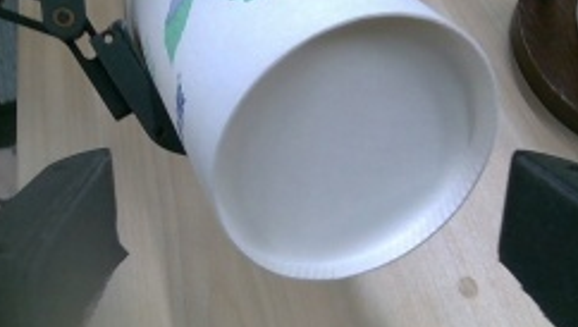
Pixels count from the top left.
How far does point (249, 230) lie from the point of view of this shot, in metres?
0.092 metres
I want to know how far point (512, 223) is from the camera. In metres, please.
0.095 metres
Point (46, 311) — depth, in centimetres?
6.5 centimetres
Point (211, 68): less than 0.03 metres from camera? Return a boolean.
false
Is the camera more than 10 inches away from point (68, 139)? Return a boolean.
false
